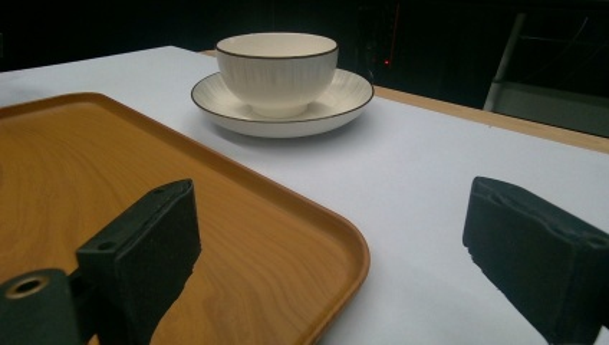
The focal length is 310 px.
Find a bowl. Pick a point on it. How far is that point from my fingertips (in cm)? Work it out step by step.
Where the fingertips would meet: at (328, 190), depth ≈ 11.2 cm
Bowl: at (277, 65), depth ≈ 24.6 cm
Ahead = object depth - fingertip depth = 24.6 - 11.2 = 13.4 cm
Right of the fingertips ≈ -2.9 cm
Down from the fingertips ≈ -9.1 cm
Straight-line distance = √(ahead² + right² + down²) = √(13.4² + (-2.9)² + (-9.1)²) = 16.5 cm
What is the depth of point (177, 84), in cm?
41.6
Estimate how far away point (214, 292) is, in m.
0.15
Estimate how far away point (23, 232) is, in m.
0.18
